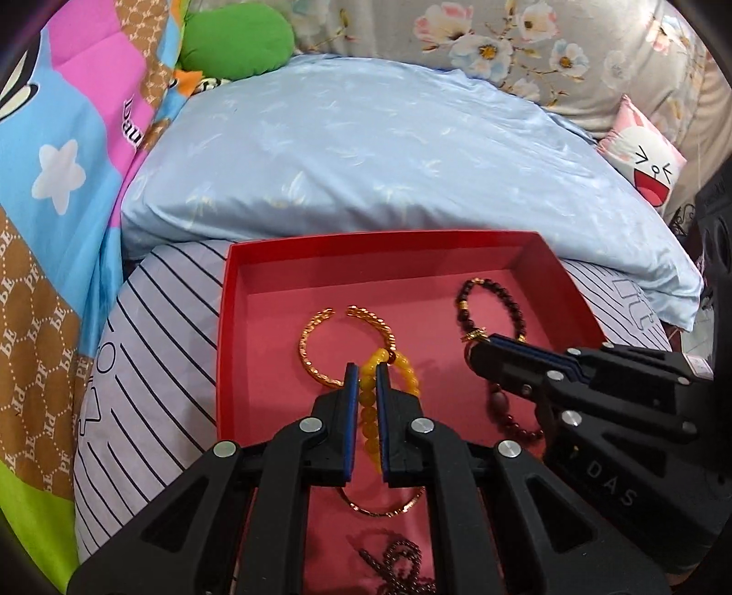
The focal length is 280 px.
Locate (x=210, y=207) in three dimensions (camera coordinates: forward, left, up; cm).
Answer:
(20.2, 13.1, 7.6)

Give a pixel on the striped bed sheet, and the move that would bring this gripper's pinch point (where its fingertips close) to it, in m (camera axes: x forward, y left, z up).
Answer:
(151, 366), offset (0.017, 0.146, -0.012)

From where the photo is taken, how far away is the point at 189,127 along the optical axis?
0.281 meters

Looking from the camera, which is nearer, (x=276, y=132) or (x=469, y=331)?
(x=469, y=331)

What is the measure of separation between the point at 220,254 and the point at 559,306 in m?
0.281

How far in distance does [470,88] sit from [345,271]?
2.698 ft

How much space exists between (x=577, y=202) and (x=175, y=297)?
1.608 ft

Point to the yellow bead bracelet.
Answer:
[368, 419]

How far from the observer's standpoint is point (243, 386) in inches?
5.61

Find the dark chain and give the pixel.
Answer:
[398,563]

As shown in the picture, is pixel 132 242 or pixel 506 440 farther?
pixel 132 242

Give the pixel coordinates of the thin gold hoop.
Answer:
(379, 508)

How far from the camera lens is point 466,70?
67.7cm

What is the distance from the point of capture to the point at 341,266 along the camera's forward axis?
0.188 m

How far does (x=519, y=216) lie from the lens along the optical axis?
0.800ft

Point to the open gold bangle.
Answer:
[316, 361]

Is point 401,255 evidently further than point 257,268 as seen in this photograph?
Yes

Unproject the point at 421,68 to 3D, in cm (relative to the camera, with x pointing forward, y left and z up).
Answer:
(64.4, -17.2, 70.7)

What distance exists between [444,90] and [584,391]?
749 mm

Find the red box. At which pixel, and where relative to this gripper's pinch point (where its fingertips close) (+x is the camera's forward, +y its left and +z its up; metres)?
[451, 242], offset (0.063, -0.062, 0.074)

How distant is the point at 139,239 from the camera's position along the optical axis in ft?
0.667

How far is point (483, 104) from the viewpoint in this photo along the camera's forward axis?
0.553 metres

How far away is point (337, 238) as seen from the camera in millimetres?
171
